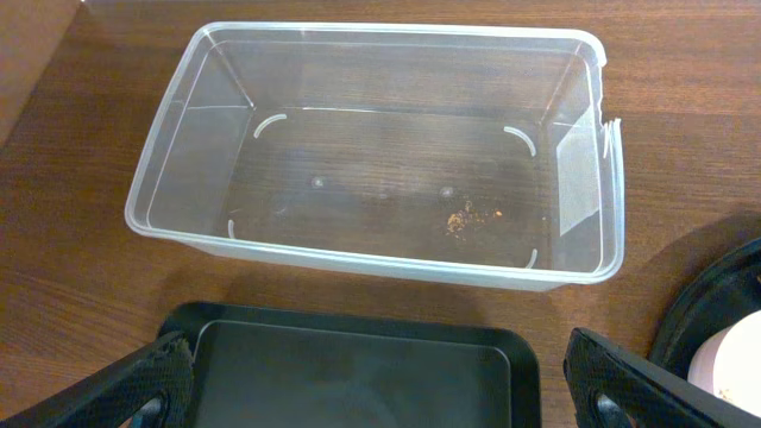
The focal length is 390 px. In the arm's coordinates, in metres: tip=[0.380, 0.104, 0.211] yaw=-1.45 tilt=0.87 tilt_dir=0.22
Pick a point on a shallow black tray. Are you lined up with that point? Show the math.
Shallow black tray: at (294, 369)
Going straight down, the gripper lands at: (413, 370)
Gap right in the image ≈ -0.094 m
Gap up in the image ≈ 0.000 m
Image right, in the arm's axes = (cos(yaw), sin(yaw)) = (cos(-1.45), sin(-1.45)) = (0.121, -0.993)
Image up, in the arm's axes = (-sin(yaw), cos(yaw)) = (0.993, 0.121)
Move = gap right * image right + gap up * image up = -0.094 * (0.121, -0.993) + 0.000 * (0.993, 0.121) = (-0.011, 0.093) m
Target = tip + move = (0.380, 0.104) + (-0.011, 0.093) = (0.369, 0.197) m
Distance to move = sqrt((-0.011)^2 + 0.093^2) = 0.094 m
Lined up (within 0.02 m)? 0.094 >= 0.02, so no
